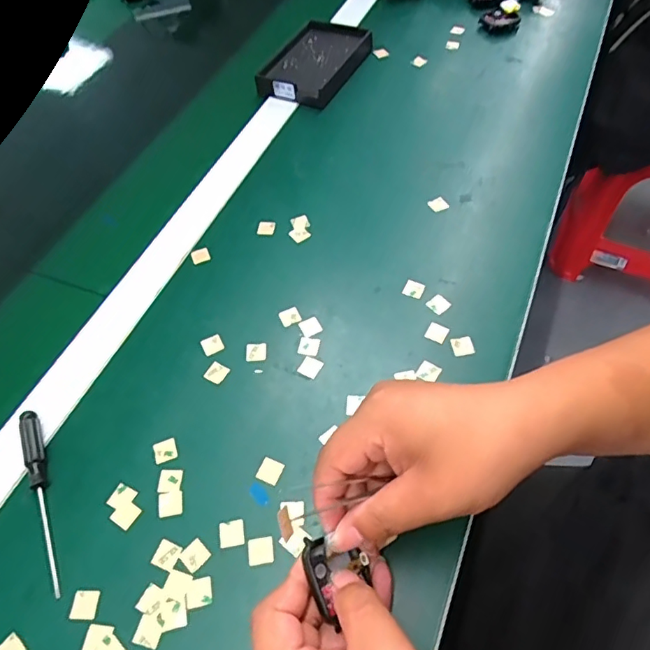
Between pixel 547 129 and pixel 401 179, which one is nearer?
pixel 401 179

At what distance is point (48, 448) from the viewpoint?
14.49 inches

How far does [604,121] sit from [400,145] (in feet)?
1.96

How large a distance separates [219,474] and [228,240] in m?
0.22

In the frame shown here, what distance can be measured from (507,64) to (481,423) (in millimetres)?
523

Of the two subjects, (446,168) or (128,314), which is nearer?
(128,314)

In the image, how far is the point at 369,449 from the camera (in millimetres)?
269

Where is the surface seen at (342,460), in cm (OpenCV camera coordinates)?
(1.0, 7.3, 27.4)

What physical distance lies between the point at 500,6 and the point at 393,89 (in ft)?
0.69

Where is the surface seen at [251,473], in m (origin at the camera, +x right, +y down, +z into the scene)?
(-0.051, 0.103, 0.356)

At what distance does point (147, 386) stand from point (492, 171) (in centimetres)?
38.2

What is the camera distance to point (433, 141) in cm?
52.8

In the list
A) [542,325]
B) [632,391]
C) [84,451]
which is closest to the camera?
[632,391]

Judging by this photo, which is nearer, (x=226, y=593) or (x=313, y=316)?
(x=226, y=593)

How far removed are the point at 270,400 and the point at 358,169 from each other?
0.27 meters

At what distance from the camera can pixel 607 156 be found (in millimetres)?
960

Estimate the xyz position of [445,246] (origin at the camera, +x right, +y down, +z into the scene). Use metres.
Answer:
(0.107, -0.070, 0.456)

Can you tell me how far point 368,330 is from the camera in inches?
16.43

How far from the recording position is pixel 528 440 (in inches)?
10.37

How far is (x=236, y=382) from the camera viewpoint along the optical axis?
0.40 meters

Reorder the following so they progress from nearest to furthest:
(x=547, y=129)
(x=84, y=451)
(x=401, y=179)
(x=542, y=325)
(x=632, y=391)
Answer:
(x=632, y=391), (x=84, y=451), (x=401, y=179), (x=547, y=129), (x=542, y=325)

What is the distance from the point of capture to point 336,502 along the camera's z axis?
0.917 feet

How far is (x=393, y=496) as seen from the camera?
26.8cm
